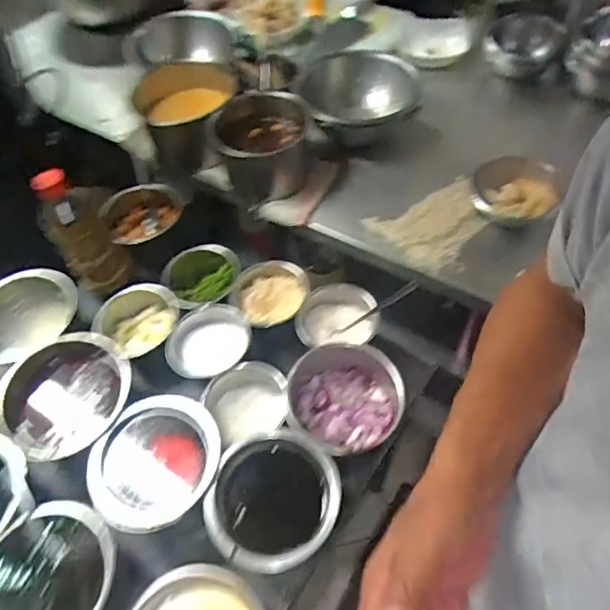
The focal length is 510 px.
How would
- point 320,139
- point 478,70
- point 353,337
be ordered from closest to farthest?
1. point 353,337
2. point 320,139
3. point 478,70

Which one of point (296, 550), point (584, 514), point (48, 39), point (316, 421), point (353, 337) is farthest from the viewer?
point (48, 39)

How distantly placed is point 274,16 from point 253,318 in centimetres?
71.8

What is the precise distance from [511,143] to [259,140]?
55.0 cm

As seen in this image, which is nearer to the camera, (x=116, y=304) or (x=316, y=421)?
(x=316, y=421)

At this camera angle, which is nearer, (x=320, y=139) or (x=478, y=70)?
(x=320, y=139)

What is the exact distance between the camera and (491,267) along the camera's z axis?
31.43 inches

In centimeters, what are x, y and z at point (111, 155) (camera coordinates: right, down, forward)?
(-43.3, -33.4, 113.9)

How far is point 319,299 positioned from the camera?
2.640 feet

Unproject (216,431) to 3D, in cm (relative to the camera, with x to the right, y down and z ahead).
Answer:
(-11.2, 16.0, 64.4)

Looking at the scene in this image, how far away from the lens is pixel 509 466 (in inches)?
14.96

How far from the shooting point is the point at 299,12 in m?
1.139

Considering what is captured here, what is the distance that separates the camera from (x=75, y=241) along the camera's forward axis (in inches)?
29.38

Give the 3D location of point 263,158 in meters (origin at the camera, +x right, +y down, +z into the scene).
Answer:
(-0.068, -0.242, 0.840)

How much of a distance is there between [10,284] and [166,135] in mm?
372

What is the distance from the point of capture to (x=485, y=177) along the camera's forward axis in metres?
0.848

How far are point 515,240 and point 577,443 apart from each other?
541 millimetres

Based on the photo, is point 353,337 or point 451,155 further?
point 451,155

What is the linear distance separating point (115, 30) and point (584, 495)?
146.7cm

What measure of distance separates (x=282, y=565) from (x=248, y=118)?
72.0 cm

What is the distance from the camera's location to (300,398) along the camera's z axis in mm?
747

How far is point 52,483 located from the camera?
2.351 ft

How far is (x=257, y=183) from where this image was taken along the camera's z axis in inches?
35.94
